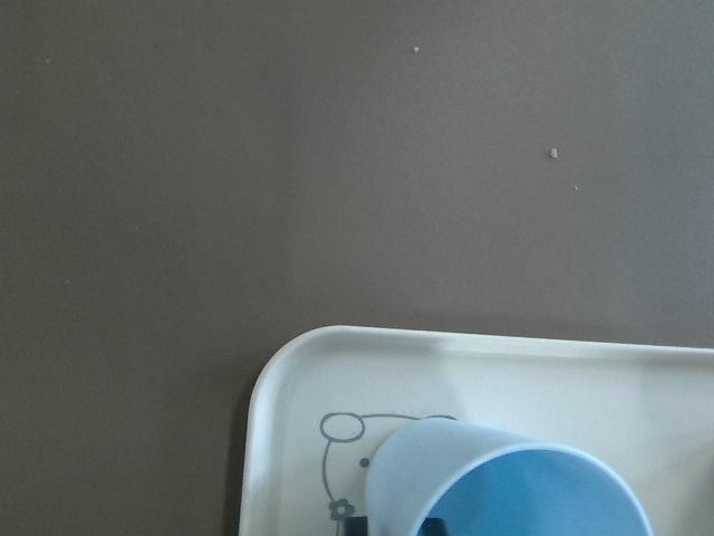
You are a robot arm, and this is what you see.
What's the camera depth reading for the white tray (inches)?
8.5
